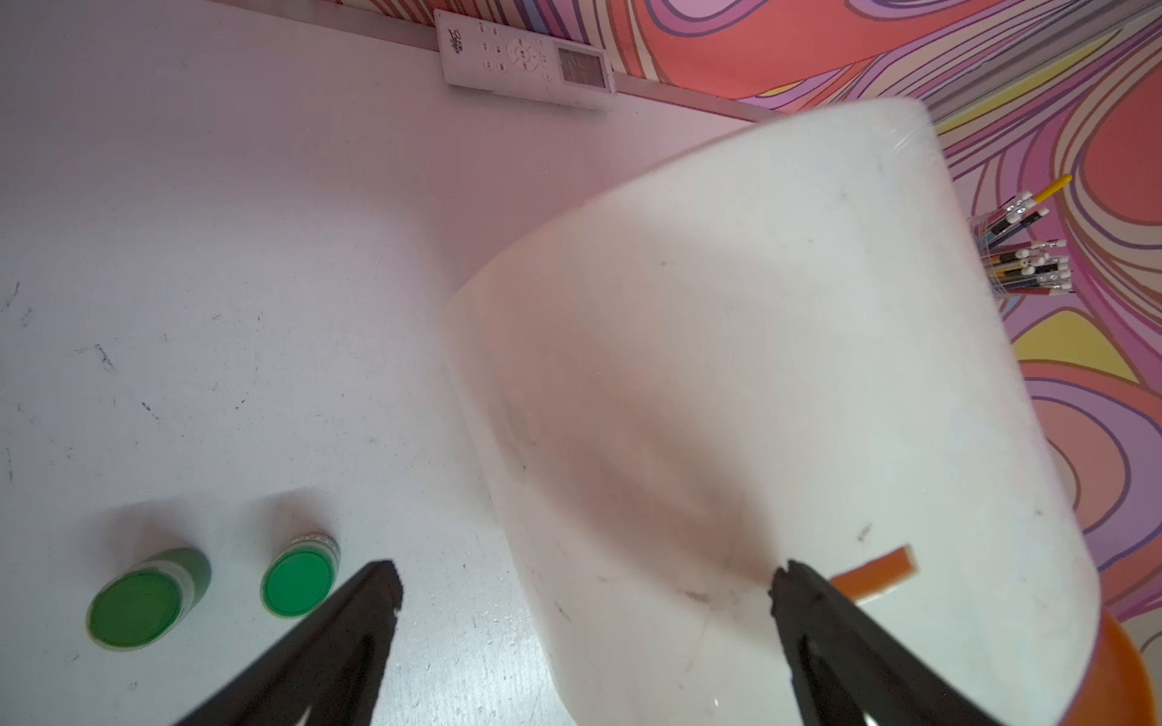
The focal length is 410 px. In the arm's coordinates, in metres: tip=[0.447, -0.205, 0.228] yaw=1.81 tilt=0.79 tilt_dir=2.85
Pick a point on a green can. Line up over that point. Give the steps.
Green can: at (143, 603)
Where the gripper would land: (445, 492)
Gap right in the picture ≈ -0.137 m
Gap up in the picture ≈ -0.037 m
Picture right, in the arm's axes = (cos(yaw), sin(yaw)) = (cos(1.81), sin(1.81)) = (-0.237, 0.972)
Picture up, in the arm's axes = (-sin(yaw), cos(yaw)) = (-0.972, -0.237)
Move = gap right * picture right + gap up * picture up = -0.137 * (-0.237, 0.972) + (-0.037) * (-0.972, -0.237) = (0.068, -0.124) m
New position = tip + move = (0.447, -0.205) + (0.068, -0.124) = (0.515, -0.329) m
Distance to move = sqrt(0.068^2 + (-0.124)^2) = 0.141 m
Lined up to begin with (within 0.02 m)? 0.141 >= 0.02, so no
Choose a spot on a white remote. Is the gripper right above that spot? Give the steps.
White remote: at (510, 62)
Where the gripper would land: (445, 492)
Gap right in the picture ≈ 0.028 m
Gap up in the picture ≈ 0.312 m
Picture right, in the arm's axes = (cos(yaw), sin(yaw)) = (cos(1.81), sin(1.81)) = (-0.237, 0.972)
Picture up, in the arm's axes = (-sin(yaw), cos(yaw)) = (-0.972, -0.237)
Move = gap right * picture right + gap up * picture up = 0.028 * (-0.237, 0.972) + 0.312 * (-0.972, -0.237) = (-0.310, -0.047) m
New position = tip + move = (0.447, -0.205) + (-0.310, -0.047) = (0.137, -0.252) m
Distance to move = sqrt((-0.310)^2 + (-0.047)^2) = 0.314 m
Lined up (within 0.02 m)? 0.314 >= 0.02, so no
